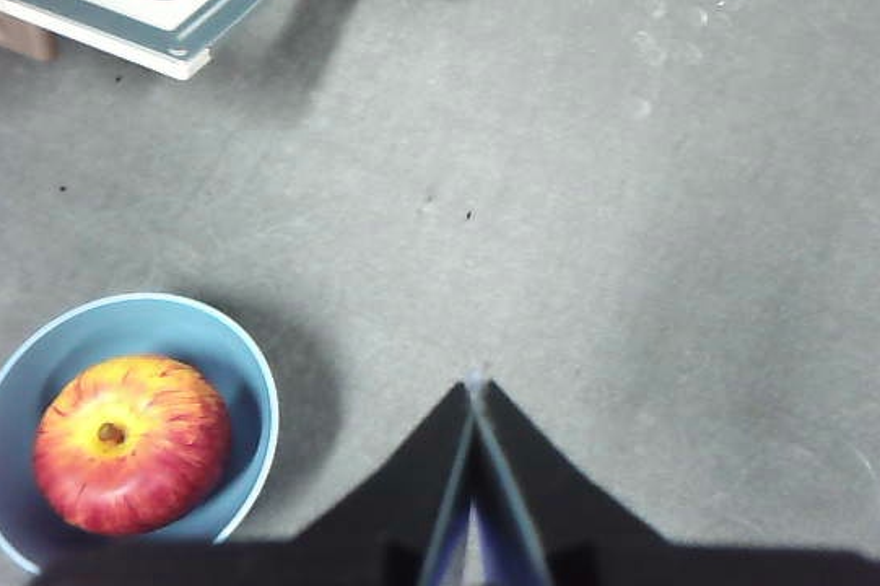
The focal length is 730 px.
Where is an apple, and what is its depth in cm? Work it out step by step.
Pixel: (134, 435)
Endpoints: (75, 377), (186, 511)
Apparent size = sqrt((186 - 75)**2 + (511 - 377)**2) = 174 px
Real size ~ 7.2 cm
Distance from the camera = focal length * real size / apparent size = 730 * 7.2 / 174 = 30.2 cm
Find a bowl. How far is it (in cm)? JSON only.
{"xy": [178, 326], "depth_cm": 34.5}
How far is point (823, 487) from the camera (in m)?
0.376
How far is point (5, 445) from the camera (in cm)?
30.8
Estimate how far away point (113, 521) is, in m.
0.289
